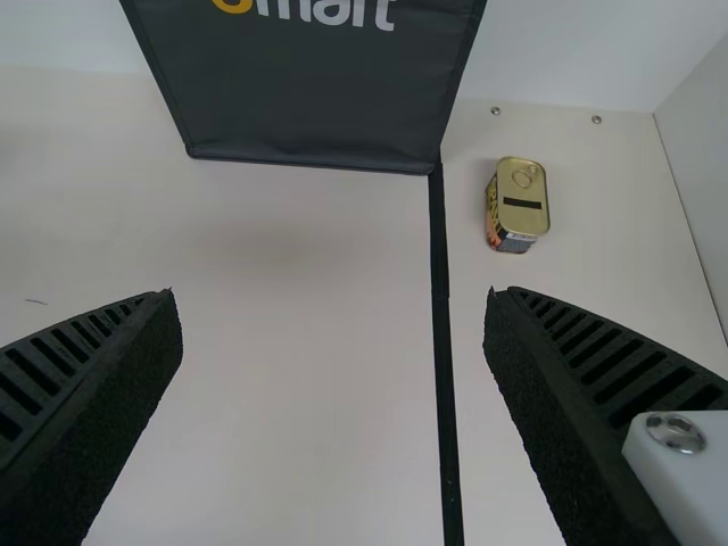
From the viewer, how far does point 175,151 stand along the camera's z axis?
0.532m

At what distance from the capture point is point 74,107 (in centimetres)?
54.9

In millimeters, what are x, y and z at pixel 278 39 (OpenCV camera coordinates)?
(-76, -204, 387)

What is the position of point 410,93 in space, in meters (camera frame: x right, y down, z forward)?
(0.044, -0.175, 0.437)

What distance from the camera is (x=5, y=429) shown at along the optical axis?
6.9cm

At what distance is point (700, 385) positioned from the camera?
7.2cm

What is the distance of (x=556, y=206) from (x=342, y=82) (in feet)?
0.966

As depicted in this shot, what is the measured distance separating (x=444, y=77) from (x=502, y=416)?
1.069ft

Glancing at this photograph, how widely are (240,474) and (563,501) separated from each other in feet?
1.218

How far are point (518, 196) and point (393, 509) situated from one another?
335 mm

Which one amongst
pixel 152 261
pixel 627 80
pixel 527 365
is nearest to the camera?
pixel 527 365

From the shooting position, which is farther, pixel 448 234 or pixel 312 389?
pixel 448 234

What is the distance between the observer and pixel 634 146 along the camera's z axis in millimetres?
591

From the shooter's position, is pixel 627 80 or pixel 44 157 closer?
pixel 44 157

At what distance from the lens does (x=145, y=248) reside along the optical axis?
0.474 metres

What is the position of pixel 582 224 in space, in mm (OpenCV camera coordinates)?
(260, -57, 529)

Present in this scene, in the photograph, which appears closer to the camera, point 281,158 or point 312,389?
point 312,389

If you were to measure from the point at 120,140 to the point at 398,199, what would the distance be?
34.2 centimetres

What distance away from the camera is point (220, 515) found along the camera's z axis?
1.222 feet

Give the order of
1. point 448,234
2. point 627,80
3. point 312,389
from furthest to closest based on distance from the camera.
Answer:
point 627,80 > point 448,234 > point 312,389

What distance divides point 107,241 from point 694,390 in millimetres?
523

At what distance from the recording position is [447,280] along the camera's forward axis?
0.484 meters

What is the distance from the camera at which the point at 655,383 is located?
7.3 centimetres
